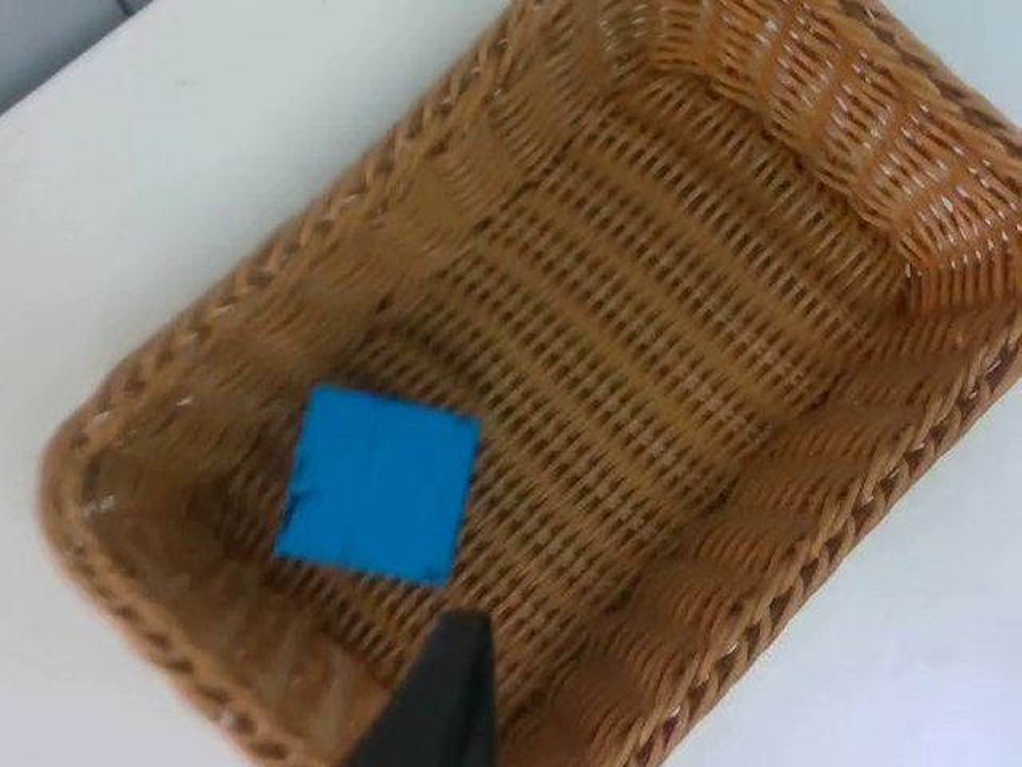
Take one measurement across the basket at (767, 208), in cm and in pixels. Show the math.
Real span: about 28.6 cm
Edge pixels: (224, 729), (914, 39)
Span in the image = sqrt((914 - 224)^2 + (729 - 39)^2) = 976 px
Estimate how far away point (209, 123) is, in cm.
34.4
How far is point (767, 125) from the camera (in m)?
0.343
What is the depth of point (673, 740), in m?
0.276
